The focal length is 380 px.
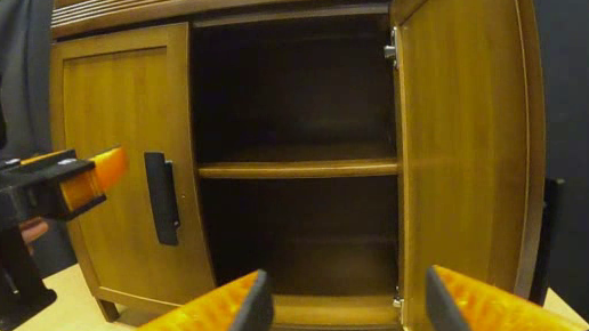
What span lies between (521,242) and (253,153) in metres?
0.493

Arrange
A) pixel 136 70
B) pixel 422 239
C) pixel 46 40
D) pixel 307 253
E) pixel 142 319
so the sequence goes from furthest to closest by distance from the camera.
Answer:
pixel 46 40 > pixel 307 253 > pixel 142 319 > pixel 136 70 > pixel 422 239

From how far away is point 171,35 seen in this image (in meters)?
0.462

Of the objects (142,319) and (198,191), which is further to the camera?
(142,319)

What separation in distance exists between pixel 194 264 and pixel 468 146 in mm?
456

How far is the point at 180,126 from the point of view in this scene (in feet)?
1.598

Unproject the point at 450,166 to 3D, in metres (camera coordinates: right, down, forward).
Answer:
(0.115, 0.003, 0.256)

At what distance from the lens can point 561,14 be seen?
0.724 meters

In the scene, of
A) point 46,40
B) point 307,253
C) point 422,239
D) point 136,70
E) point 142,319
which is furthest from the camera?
point 46,40

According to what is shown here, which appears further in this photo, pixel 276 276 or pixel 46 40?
pixel 46 40

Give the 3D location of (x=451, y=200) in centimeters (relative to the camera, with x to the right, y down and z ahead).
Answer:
(11.6, 3.3, 25.7)

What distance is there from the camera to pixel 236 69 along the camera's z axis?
0.853m

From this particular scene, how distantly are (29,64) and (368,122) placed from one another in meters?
1.253

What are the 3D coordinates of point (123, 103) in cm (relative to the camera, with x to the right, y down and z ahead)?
(-25.6, -9.4, 49.6)

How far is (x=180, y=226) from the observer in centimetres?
52.2

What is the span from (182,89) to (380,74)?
1.608 feet

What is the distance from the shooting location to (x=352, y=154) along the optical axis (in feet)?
1.804

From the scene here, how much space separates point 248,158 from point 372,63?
41.6cm

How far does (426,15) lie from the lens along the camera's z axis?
26.3 cm

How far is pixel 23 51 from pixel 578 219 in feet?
6.577

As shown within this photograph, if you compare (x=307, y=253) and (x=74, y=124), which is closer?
(x=74, y=124)

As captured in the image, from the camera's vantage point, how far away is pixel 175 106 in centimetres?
48.3

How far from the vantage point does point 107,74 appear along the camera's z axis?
49.1 centimetres
